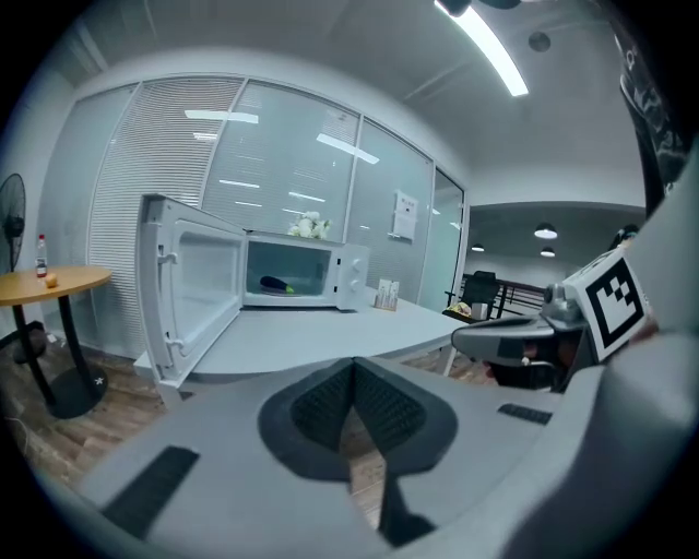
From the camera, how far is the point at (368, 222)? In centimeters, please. 141.5 cm.
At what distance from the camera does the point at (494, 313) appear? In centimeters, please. Somewhere near 213.3 cm.
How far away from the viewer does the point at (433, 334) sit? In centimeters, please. Estimated at 48.6 cm.
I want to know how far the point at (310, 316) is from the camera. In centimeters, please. Roughly 52.5 cm from the viewpoint.
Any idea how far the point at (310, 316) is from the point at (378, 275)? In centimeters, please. roughly 112.1 cm
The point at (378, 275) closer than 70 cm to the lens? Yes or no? no
